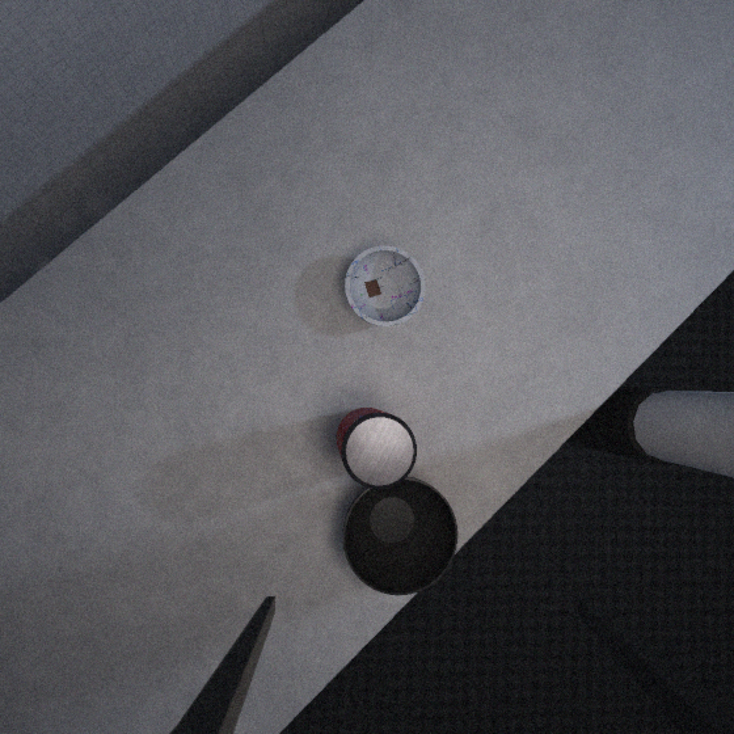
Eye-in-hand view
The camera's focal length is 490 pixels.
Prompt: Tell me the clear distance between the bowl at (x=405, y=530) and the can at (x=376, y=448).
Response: around 0.004 m

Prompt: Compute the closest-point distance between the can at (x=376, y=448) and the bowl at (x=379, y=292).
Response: around 0.086 m

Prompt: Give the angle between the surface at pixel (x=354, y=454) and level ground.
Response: around 0°

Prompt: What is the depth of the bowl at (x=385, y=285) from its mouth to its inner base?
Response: around 0.032 m

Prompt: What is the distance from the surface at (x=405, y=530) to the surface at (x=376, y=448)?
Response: around 0.163 m

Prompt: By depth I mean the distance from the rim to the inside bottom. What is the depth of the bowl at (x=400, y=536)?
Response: around 0.058 m

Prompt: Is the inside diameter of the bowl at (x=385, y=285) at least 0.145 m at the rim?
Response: nope

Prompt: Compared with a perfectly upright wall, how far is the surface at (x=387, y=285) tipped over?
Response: around 88°

